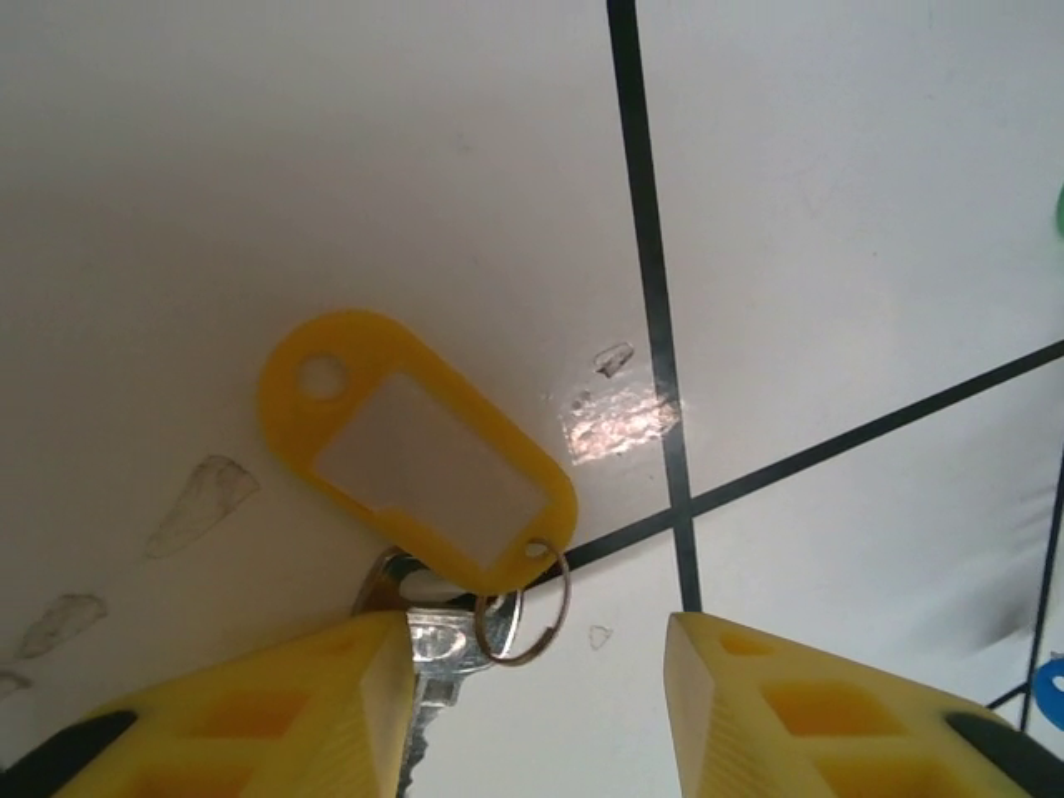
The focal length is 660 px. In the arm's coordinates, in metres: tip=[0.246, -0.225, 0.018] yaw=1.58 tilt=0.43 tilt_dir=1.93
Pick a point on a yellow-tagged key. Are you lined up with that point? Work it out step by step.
Yellow-tagged key: pixel (418, 451)
Where the gripper would land: (519, 613)
Error right in the image ≈ -0.014 m
Error up in the image ≈ 0.029 m
Image right, in the arm's axes = (cos(yaw), sin(yaw)) = (cos(1.58), sin(1.58)) = (-0.009, 1.000)
Image up, in the arm's axes = (-sin(yaw), cos(yaw)) = (-1.000, -0.009)
Move = error right × image right + error up × image up = -0.014 × (-0.009, 1.000) + 0.029 × (-1.000, -0.009) = (-0.029, -0.014) m
Target = tip + move = (0.246, -0.225) + (-0.029, -0.014) = (0.217, -0.239) m
Distance to move = √((-0.029)² + (-0.014)²) = 0.032 m
Lined up (within 0.02 m)? 0.032 ≥ 0.02, so no
